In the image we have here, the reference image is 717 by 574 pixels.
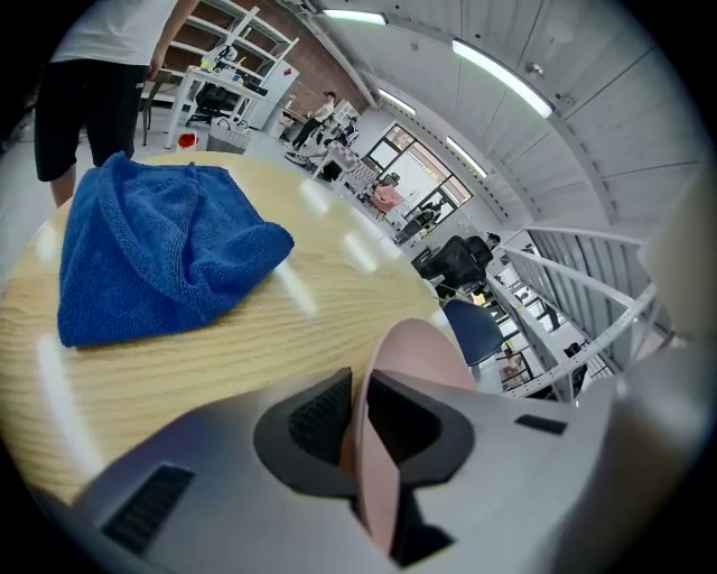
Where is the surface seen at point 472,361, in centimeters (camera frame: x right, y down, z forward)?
(60.2, 39.3, 75.6)

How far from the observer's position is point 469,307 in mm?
994

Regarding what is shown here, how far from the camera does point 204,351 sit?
0.224ft

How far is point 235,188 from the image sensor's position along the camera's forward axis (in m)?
0.13

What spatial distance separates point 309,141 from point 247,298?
584.2 centimetres

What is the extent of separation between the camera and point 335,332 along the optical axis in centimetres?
14.1

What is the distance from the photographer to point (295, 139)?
128.05 inches

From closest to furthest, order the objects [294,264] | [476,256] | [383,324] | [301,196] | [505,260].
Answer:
[294,264] → [383,324] → [301,196] → [476,256] → [505,260]

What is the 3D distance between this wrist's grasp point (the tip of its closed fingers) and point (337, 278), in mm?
104

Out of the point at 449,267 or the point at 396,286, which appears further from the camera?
the point at 449,267

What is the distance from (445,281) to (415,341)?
71.00 inches

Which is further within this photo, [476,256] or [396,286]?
[476,256]

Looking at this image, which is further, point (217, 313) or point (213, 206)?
point (213, 206)

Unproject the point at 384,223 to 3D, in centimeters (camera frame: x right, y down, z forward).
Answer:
(76.9, -183.3, 468.3)

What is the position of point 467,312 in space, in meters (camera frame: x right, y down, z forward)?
(0.708, 0.162, 0.981)

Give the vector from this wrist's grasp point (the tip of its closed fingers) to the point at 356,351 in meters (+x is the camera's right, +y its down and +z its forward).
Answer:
(-0.009, 0.003, 0.035)

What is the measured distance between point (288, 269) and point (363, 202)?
198.67 inches

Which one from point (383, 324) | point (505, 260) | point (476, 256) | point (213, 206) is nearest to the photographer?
point (213, 206)

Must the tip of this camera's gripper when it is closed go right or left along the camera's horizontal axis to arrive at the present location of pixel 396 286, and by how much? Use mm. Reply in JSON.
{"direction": "right", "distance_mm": 58}

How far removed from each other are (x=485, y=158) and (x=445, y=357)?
442.1cm

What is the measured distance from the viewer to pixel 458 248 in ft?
4.90

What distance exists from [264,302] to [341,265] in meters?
0.11

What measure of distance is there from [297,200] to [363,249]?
5.17 inches

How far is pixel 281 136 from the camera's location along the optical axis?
10.844 ft

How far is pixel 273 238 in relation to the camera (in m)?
0.11

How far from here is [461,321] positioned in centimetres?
96.8

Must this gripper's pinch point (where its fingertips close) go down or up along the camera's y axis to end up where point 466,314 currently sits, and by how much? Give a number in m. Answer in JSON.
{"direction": "down", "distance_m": 0.121}
